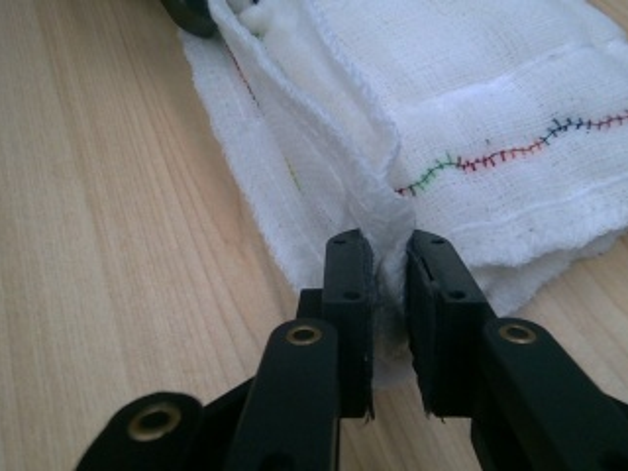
the surface at [495, 373] vs the surface at [503, 193], which is further away The surface at [503, 193] is the farther one.
how far is the surface at [534, 252] from the surface at [61, 295] in real life
[centimeters] approx 12.8 centimetres
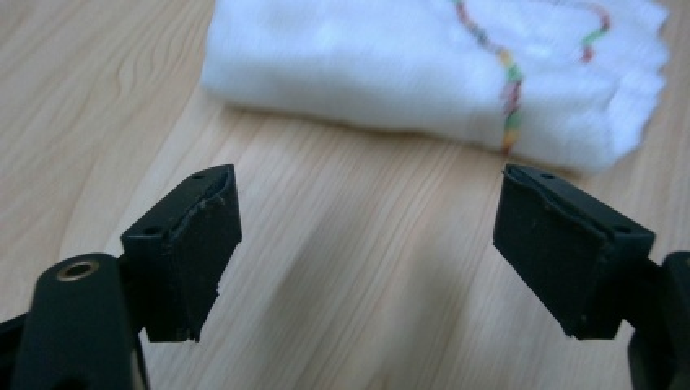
the surface at [381, 233] vs the surface at [539, 259], which is further away The surface at [381, 233] is the farther one.
how far is the surface at [381, 233] from the surface at [539, 259] in real life
[centimeters] approx 5.6 centimetres
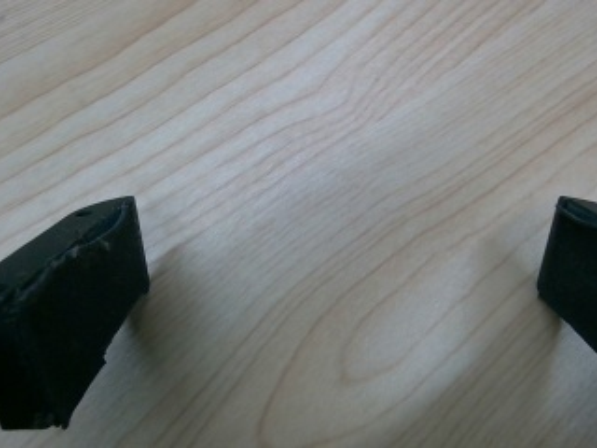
how far is the surface at [465, 202] from the surface at [387, 359] in real life
[centimeters] approx 4.5 centimetres
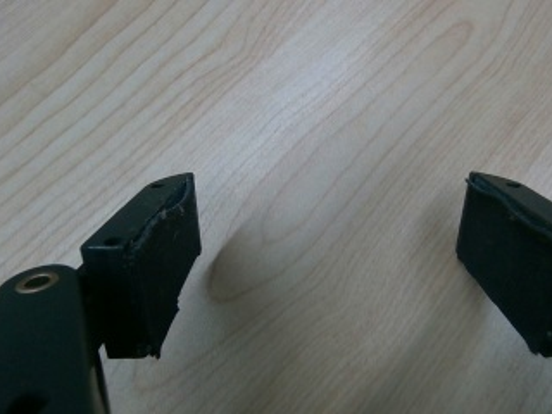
how far is the surface at [73, 61] from the surface at [78, 38] in real life
[centimeters] approx 1.1 centimetres
